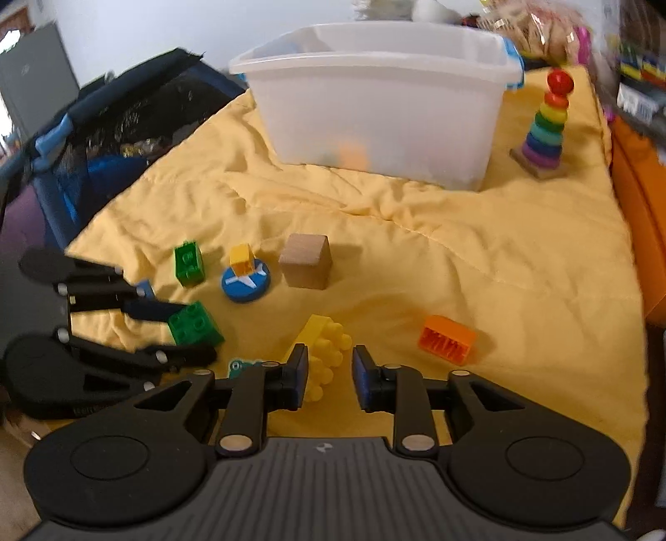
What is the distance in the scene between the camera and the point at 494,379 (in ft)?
0.52

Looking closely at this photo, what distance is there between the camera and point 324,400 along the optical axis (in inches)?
6.72

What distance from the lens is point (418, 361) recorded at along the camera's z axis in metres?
0.18

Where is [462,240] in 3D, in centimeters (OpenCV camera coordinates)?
(10.1, -3.1, 22.3)

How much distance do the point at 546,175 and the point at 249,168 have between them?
34.2 cm

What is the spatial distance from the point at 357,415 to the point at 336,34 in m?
0.42

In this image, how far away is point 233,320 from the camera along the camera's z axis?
0.711 feet

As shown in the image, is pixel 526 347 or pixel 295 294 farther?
pixel 295 294

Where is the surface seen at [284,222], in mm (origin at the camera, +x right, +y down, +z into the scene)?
(-40, -51, 265)

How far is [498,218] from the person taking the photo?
0.23m

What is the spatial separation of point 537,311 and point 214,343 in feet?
0.74

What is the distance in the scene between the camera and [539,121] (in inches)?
9.72

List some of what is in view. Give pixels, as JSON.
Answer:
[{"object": "rainbow ring stacker", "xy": [545, 125]}]

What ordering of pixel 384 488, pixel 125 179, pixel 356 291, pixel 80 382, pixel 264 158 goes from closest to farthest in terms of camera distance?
pixel 384 488, pixel 80 382, pixel 356 291, pixel 264 158, pixel 125 179

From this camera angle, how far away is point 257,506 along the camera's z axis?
40mm

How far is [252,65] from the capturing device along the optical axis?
0.738 ft

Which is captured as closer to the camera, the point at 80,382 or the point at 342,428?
the point at 80,382

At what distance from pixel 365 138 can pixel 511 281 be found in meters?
0.18
